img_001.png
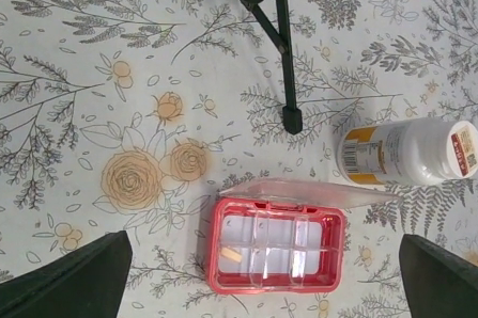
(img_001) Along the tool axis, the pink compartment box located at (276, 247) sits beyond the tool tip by 10.9 centimetres.
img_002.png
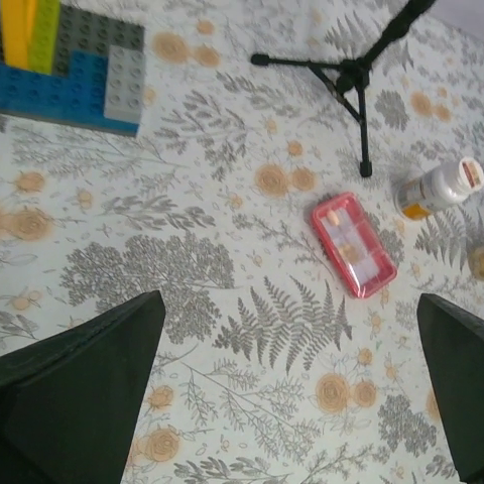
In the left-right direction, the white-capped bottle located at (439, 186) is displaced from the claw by 16.5 centimetres to the right.
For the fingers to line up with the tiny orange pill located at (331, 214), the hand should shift 4.4 centimetres to the right.
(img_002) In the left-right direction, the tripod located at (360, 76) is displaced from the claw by 7.6 centimetres to the right.
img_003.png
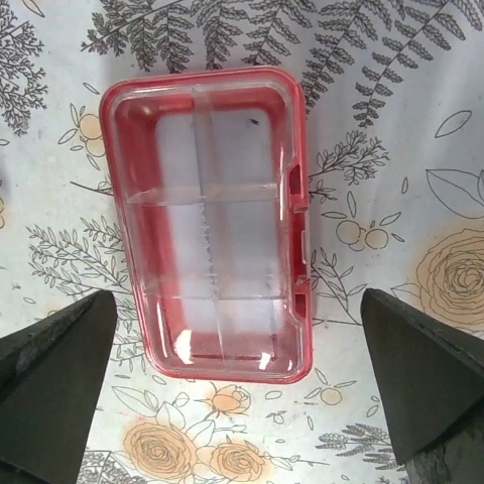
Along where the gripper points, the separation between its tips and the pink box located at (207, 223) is 3.2 centimetres.
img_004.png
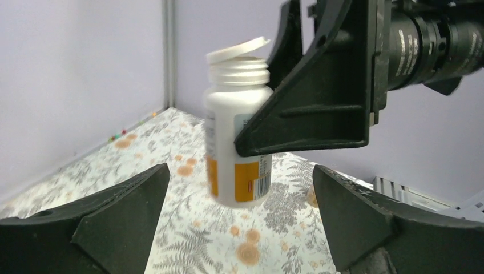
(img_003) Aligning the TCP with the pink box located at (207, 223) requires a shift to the left.
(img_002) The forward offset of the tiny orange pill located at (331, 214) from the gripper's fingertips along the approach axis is 26.3 centimetres.
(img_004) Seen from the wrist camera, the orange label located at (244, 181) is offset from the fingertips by 0.3 centimetres to the right.
